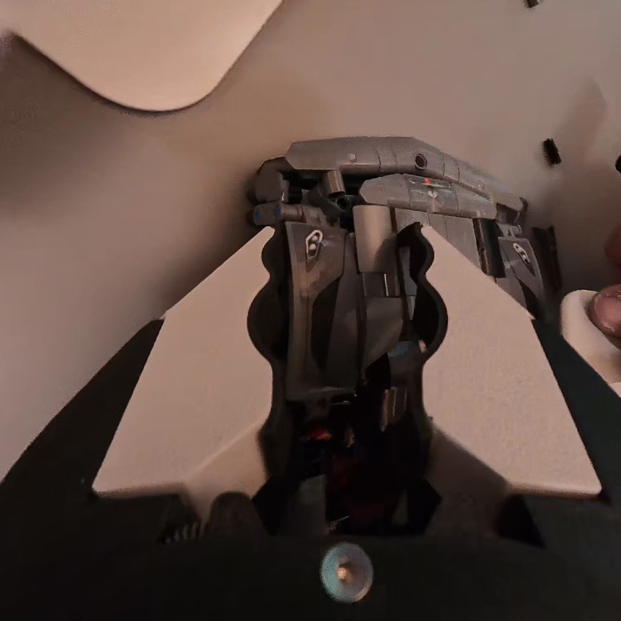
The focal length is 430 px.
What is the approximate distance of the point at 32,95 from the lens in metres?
0.136

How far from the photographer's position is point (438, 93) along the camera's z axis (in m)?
0.203

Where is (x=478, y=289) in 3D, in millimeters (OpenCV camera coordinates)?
(40, -6, 98)

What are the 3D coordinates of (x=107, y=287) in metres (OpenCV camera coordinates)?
(-0.068, -0.009, 0.154)

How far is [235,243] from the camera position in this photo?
171mm

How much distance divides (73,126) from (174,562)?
0.454ft

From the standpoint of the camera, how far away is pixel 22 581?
59 millimetres

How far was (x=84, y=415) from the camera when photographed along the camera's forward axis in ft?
0.255

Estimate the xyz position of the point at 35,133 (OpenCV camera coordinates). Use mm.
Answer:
(-84, -56, 138)

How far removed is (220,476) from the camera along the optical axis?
6.9cm

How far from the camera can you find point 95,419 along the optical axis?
0.077 m

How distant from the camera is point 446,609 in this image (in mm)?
48

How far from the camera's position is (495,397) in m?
0.074
